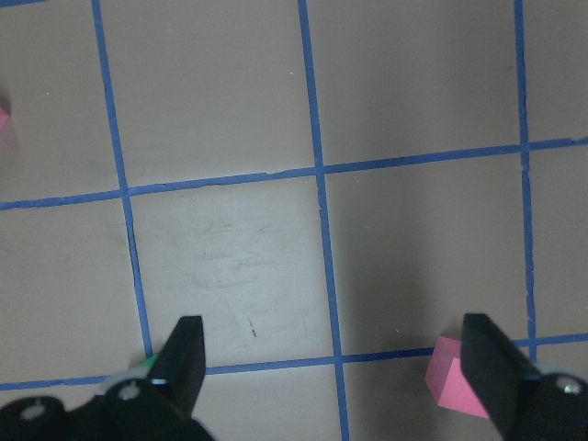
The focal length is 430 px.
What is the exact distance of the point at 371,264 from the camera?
0.517m

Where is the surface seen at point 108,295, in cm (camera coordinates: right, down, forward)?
(-23.9, 9.5, 53.4)

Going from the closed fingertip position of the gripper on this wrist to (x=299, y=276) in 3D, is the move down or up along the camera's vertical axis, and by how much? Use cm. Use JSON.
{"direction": "down", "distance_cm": 3.1}

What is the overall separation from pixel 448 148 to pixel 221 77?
27.5 cm

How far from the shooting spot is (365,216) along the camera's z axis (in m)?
0.510

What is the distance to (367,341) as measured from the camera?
53.0 cm

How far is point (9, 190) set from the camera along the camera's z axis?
52.1cm

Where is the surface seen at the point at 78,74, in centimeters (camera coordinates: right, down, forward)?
(-26.1, -16.9, 50.1)

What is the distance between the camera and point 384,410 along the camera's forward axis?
54.0 cm

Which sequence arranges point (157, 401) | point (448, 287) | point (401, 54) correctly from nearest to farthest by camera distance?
point (157, 401)
point (401, 54)
point (448, 287)

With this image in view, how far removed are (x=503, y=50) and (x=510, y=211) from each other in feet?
0.599

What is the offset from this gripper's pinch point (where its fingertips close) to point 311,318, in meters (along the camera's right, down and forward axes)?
(0.001, 0.084, 0.370)

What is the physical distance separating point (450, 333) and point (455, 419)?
0.112m

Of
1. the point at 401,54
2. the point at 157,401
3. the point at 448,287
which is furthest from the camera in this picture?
the point at 448,287

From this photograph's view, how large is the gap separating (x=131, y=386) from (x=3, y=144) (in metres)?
0.539

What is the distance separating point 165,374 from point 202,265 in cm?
42.5

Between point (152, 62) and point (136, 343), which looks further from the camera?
point (136, 343)

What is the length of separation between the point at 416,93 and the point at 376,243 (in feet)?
0.591

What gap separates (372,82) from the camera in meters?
0.491

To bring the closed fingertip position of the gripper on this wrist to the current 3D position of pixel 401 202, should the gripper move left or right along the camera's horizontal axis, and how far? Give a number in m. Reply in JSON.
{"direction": "right", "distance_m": 0.106}

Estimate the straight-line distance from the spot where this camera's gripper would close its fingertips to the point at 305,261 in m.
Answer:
0.361

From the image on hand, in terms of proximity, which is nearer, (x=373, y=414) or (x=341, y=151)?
(x=341, y=151)

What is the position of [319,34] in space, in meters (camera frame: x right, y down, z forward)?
(0.020, -0.209, 0.486)

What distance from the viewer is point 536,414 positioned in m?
0.087

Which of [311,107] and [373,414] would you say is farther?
[373,414]

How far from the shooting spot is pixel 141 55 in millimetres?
496

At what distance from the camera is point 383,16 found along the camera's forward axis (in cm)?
48.1
